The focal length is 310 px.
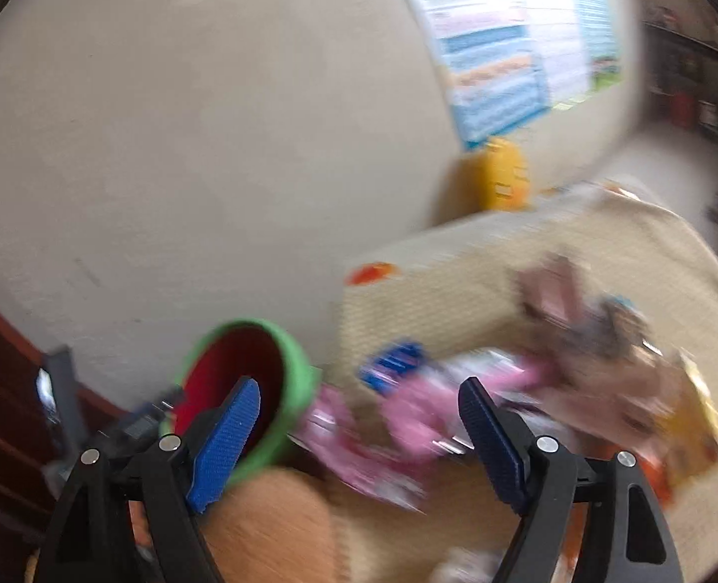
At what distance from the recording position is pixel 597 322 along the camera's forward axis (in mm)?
195

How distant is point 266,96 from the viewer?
1.355ft

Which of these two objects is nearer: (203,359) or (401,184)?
(203,359)

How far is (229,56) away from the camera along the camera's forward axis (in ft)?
1.13

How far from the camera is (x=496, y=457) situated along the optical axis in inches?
2.92

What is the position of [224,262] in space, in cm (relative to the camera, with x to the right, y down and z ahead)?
(-25.0, -5.5, 53.3)

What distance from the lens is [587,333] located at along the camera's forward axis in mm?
202

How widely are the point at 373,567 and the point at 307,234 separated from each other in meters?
0.54

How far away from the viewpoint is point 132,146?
1.130ft

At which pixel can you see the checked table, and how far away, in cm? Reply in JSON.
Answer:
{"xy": [459, 296], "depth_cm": 34.2}

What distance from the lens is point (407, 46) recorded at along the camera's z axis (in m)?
0.45

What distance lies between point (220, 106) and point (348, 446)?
0.49 m

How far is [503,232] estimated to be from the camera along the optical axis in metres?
0.38

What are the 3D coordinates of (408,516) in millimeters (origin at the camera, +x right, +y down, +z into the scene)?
(43, 191, 209)

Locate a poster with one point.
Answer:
[509, 56]

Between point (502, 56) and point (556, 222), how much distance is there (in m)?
0.54

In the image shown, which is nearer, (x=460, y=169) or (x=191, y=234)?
(x=191, y=234)

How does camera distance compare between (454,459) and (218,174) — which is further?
(218,174)

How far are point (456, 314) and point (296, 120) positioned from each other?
0.40 meters
